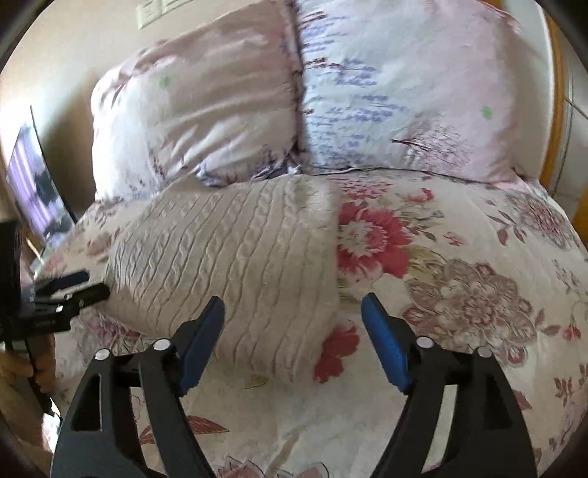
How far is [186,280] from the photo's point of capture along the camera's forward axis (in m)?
0.162

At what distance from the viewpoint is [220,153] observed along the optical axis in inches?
12.66

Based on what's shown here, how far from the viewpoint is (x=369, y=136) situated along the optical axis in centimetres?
29.7

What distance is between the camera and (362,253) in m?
0.216

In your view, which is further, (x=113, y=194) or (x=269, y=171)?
(x=113, y=194)

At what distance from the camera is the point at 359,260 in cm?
21.0

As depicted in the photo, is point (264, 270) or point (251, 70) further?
point (251, 70)

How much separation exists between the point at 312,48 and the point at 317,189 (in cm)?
24.2

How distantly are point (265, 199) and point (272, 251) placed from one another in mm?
76

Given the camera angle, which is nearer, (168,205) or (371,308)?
(371,308)

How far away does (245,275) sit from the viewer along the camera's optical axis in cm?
15.9

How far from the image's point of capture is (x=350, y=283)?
190 millimetres

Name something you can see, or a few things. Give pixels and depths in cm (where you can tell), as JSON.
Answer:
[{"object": "garment", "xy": [235, 257], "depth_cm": 17.2}, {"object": "screen", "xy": [36, 184]}]

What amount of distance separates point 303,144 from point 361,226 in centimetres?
18.4

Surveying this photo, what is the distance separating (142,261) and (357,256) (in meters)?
0.206

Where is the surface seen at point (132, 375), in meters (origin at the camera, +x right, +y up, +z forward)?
(-0.056, -0.047, 0.052)

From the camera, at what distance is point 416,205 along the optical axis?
0.263 meters

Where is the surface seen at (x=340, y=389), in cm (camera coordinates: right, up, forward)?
(3.0, -9.7, 12.1)
